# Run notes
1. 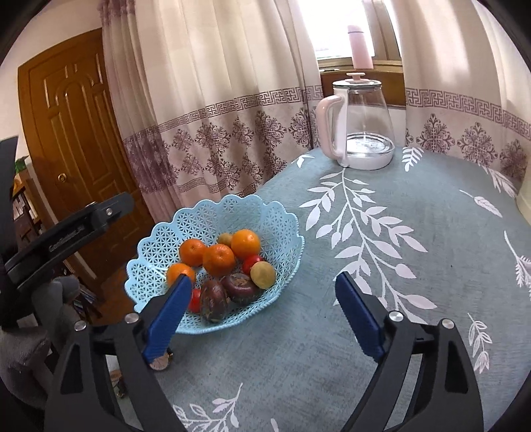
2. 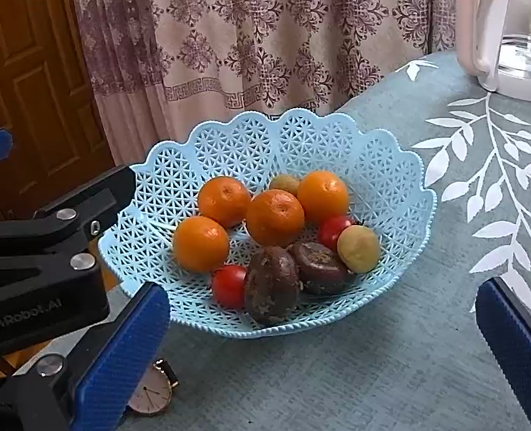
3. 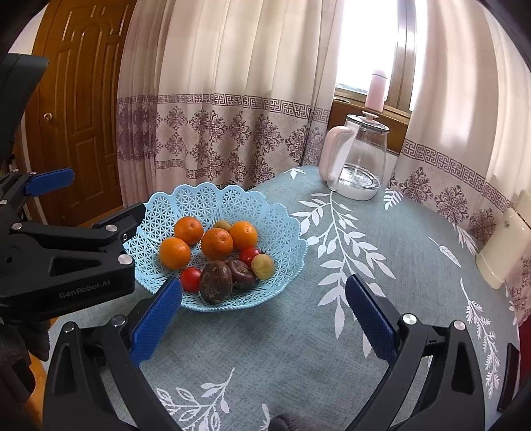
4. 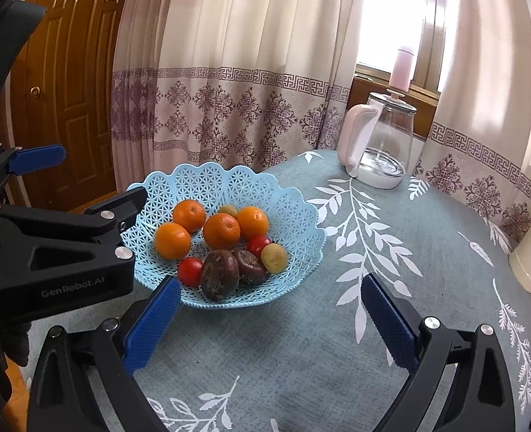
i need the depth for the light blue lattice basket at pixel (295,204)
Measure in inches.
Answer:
10.8
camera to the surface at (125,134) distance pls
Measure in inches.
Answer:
45.8
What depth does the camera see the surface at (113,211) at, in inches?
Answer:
4.0
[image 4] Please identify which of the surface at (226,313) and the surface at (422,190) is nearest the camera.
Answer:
surface at (226,313)
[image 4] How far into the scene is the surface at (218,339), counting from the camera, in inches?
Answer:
6.7
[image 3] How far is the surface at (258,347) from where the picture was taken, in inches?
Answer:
6.8
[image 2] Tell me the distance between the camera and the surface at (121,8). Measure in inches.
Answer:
46.5
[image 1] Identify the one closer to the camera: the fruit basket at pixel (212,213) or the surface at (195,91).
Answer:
fruit basket at pixel (212,213)
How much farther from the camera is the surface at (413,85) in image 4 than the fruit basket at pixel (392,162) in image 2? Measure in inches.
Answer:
11.2
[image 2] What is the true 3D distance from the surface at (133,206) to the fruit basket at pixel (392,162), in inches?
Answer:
7.5
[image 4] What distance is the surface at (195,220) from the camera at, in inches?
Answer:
9.7
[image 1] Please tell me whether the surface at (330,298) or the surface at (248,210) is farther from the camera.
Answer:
surface at (248,210)
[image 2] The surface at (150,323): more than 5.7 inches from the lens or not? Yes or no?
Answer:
No.
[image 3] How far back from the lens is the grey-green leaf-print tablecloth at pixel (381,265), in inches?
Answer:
11.2
